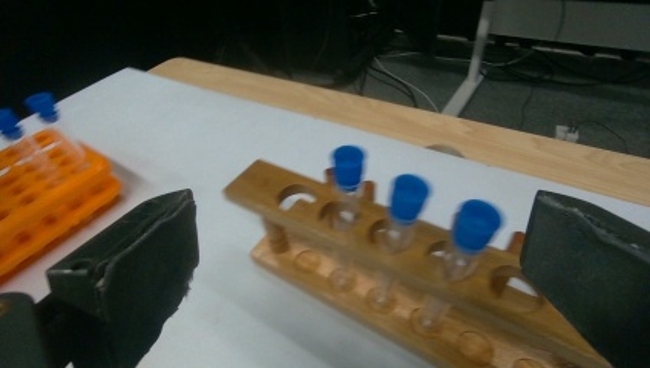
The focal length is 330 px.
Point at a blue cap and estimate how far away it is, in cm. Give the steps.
Position in the image: (477, 224)
Edge pixels: (458, 245), (489, 204)
Span in pixels = sqrt((489 - 458)^2 + (245 - 204)^2) = 51 px
Real span ≈ 2.0 cm
Depth = focal length * real span / span in pixels = 330 * 2.0 / 51 = 12.9 cm
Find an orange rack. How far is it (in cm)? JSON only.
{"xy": [46, 207], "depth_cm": 27.8}
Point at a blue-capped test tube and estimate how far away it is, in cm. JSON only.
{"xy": [348, 157], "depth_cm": 15.8}
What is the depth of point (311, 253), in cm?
25.1
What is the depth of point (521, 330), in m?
0.137
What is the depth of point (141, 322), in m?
0.065
